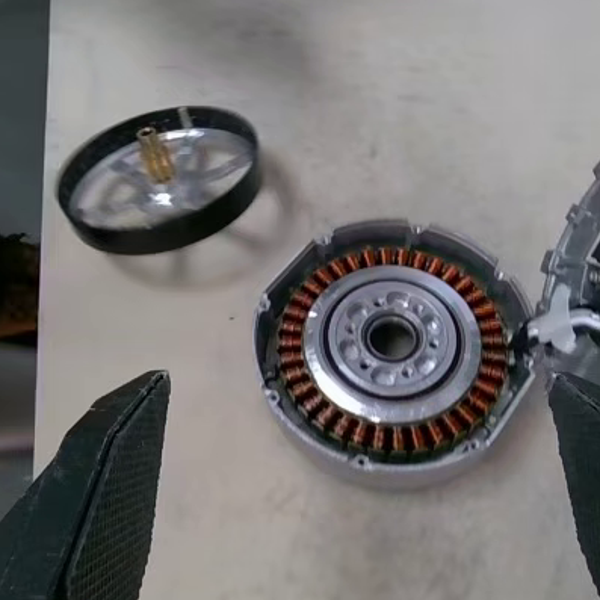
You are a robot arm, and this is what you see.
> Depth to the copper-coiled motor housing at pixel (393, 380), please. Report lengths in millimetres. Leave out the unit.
192
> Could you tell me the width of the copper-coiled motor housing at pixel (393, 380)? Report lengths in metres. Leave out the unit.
0.089
